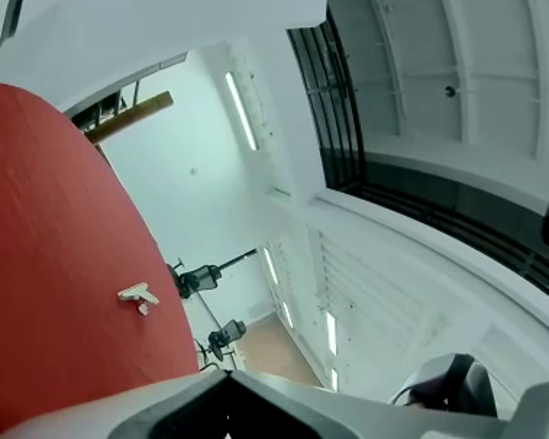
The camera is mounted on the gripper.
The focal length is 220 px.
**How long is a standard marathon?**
A standard marathon is about 42.2 kilometres, or 26.2 miles, long.

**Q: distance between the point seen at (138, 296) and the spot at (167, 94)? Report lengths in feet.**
7.9

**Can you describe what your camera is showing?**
I see a tilted, upward view of a white indoor space with bright strip lights, a big red surface on the left with a small white fixture on it, dark lamp-like fixtures, black railings, and part of my gripper at the bottom.

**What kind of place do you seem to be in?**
I seem to be indoors, in a large room with white walls and a high ceiling.

